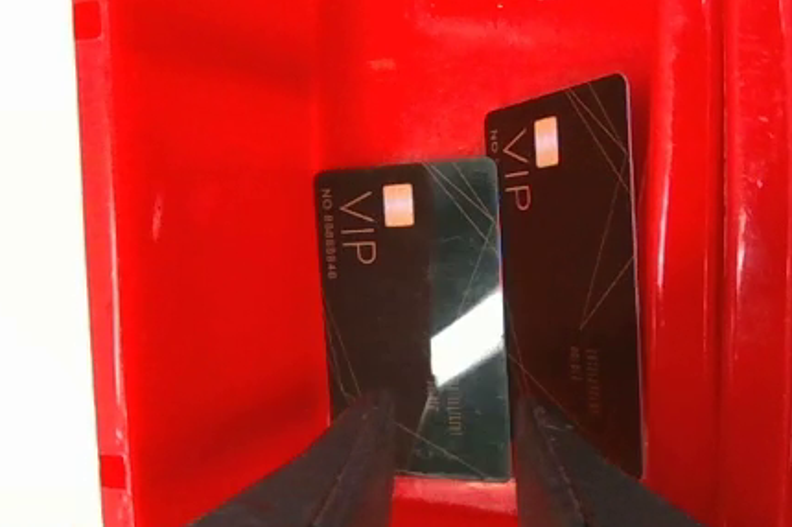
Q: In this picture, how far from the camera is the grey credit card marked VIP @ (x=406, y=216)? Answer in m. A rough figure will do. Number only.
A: 0.22
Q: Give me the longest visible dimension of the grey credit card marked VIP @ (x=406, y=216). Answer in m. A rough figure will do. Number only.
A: 0.09
